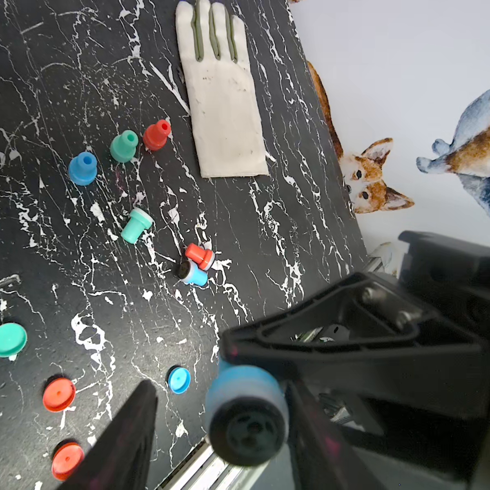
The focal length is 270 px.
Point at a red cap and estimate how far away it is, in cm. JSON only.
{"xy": [156, 135], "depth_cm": 31.5}
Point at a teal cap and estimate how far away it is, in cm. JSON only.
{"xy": [9, 335], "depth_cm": 23.9}
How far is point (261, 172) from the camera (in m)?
0.44
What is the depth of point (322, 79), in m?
0.60
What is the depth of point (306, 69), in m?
0.56
